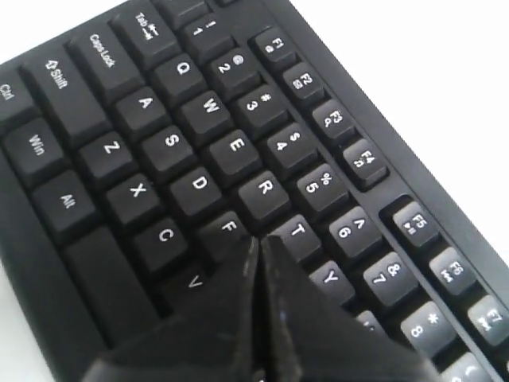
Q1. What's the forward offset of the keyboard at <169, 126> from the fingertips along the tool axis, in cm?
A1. 3.9

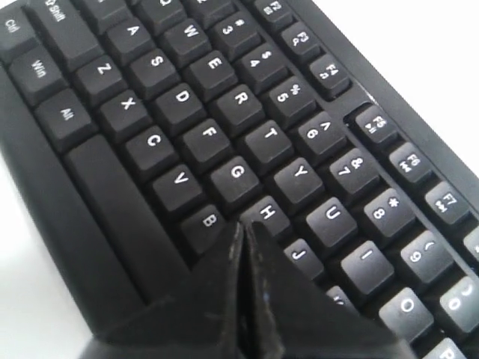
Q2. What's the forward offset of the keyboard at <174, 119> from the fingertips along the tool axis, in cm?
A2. 3.9

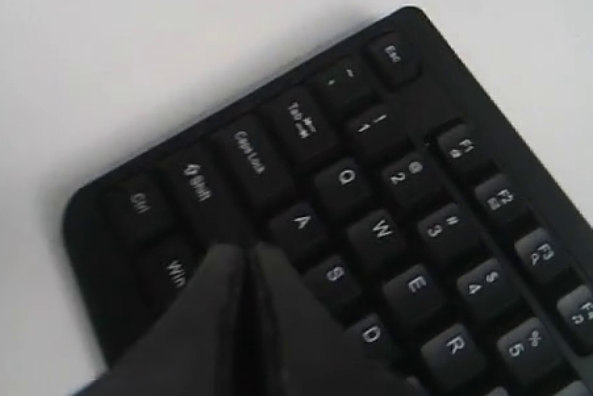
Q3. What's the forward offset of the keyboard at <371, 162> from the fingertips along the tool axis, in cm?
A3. 8.7

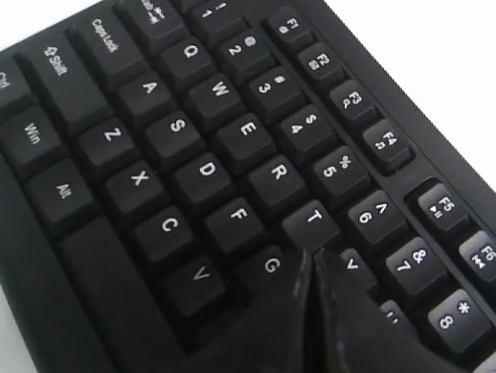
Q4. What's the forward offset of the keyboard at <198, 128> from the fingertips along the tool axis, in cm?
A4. 5.5

